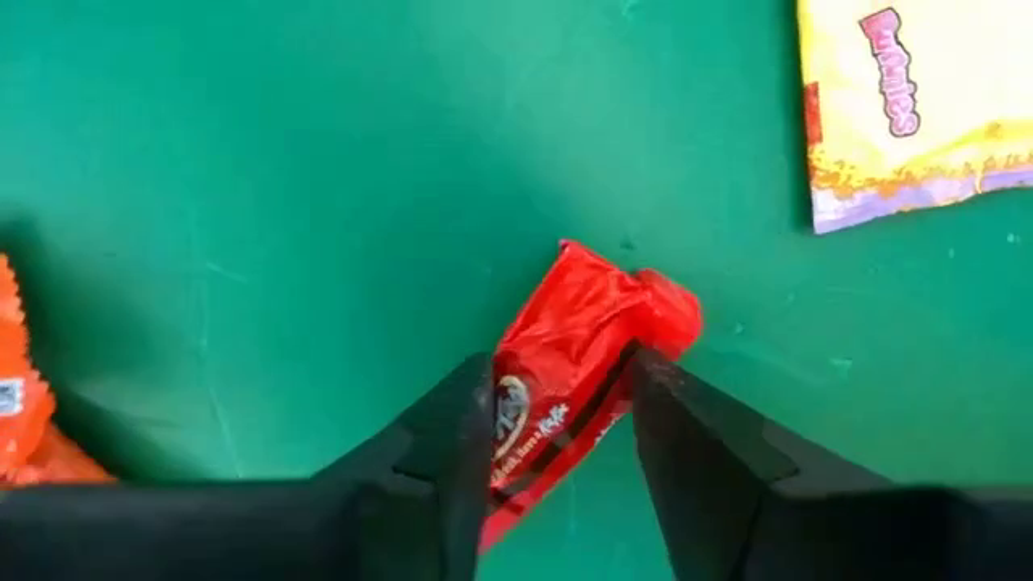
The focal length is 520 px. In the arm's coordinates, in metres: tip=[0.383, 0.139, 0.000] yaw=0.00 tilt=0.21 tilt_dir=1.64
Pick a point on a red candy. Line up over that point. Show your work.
Red candy: pixel (581, 349)
Going straight down, the gripper lands at: (564, 377)
Gap right in the image ~ 0.003 m
Gap up in the image ~ 0.009 m
Image right, in the arm's axes = (cos(yaw), sin(yaw)) = (cos(0.00), sin(0.00)) = (1.000, 0.000)
Image up, in the arm's axes = (-sin(yaw), cos(yaw)) = (0.000, 1.000)
Move = gap right * image right + gap up * image up = 0.003 * (1.000, 0.000) + 0.009 * (0.000, 1.000) = (0.003, 0.009) m
Goal = tip + move = (0.383, 0.139) + (0.003, 0.009) = (0.386, 0.148) m
Distance to move = sqrt(0.003**2 + 0.009**2) = 0.009 m
Lined up before the move (within 0.02 m)? 0.009 < 0.02, so yes
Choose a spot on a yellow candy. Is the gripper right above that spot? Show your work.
Yellow candy: pixel (920, 97)
Going straight down, the gripper lands at: (564, 377)
Gap right in the image ~ 0.068 m
Gap up in the image ~ 0.056 m
Image right, in the arm's axes = (cos(yaw), sin(yaw)) = (cos(0.00), sin(0.00)) = (1.000, 0.000)
Image up, in the arm's axes = (-sin(yaw), cos(yaw)) = (0.000, 1.000)
Move = gap right * image right + gap up * image up = 0.068 * (1.000, 0.000) + 0.056 * (0.000, 1.000) = (0.068, 0.056) m
Goal = tip + move = (0.383, 0.139) + (0.068, 0.056) = (0.451, 0.195) m
Distance to move = sqrt(0.068**2 + 0.056**2) = 0.088 m
Lined up (within 0.02 m)? 0.088 >= 0.02, so no
